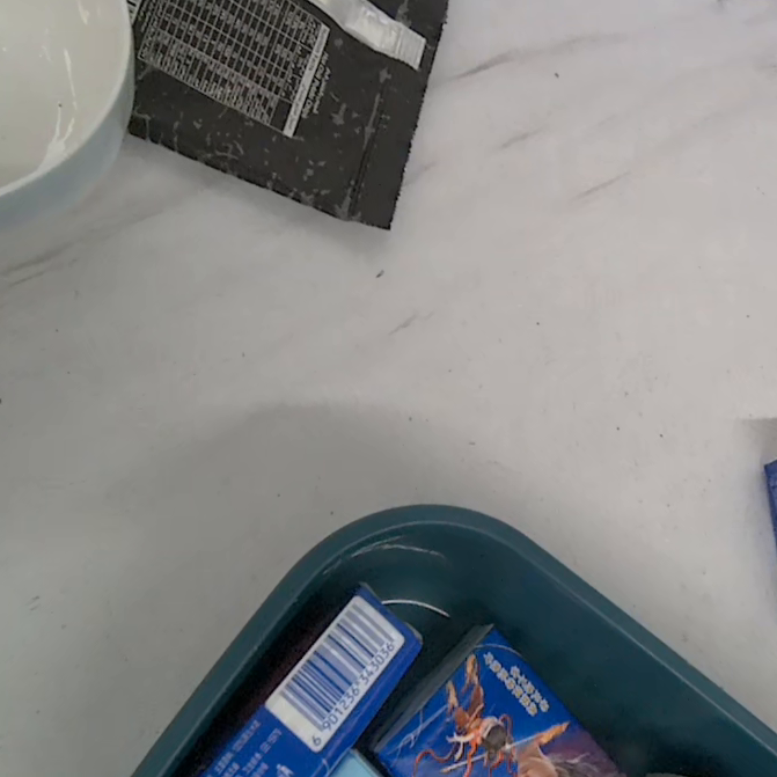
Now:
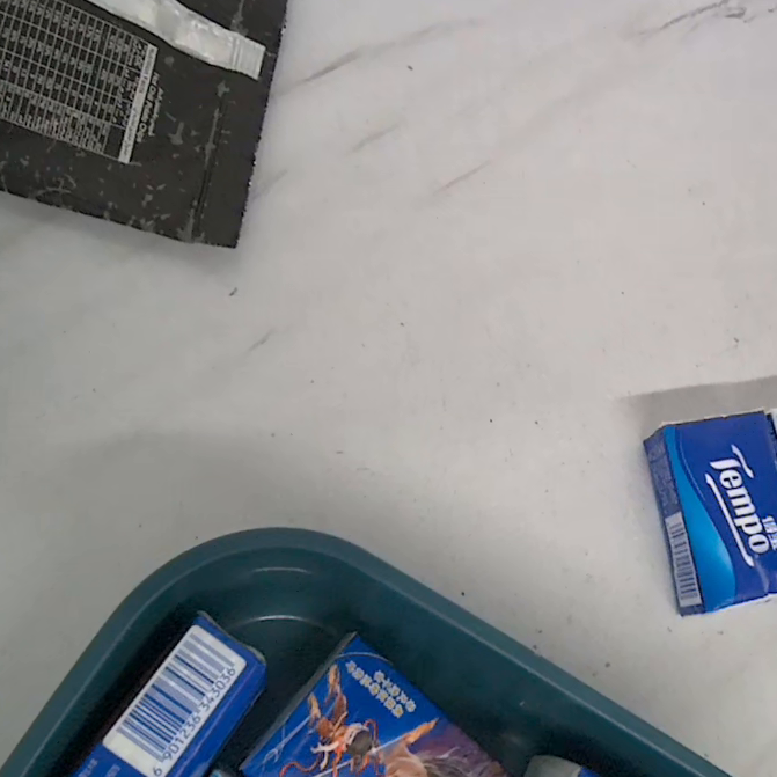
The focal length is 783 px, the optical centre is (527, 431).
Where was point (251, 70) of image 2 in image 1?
[412, 60]
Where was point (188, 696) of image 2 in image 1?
[349, 667]
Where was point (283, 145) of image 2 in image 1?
[435, 136]
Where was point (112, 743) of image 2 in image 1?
[275, 707]
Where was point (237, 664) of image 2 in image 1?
[396, 639]
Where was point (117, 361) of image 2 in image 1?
[267, 329]
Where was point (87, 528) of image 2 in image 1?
[228, 491]
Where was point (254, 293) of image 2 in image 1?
[400, 277]
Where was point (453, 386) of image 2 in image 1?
[584, 390]
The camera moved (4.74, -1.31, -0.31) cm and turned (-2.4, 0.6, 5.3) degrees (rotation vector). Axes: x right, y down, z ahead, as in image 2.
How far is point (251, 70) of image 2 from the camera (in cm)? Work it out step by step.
Match in image 1: (412, 60)
Lens distortion: small, but non-square pixels can throw off triangulation
Estimated depth ≈ 31.4 cm
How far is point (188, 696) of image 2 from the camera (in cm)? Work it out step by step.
Match in image 1: (349, 667)
Lens distortion: small, but non-square pixels can throw off triangulation
Estimated depth ≈ 20.8 cm
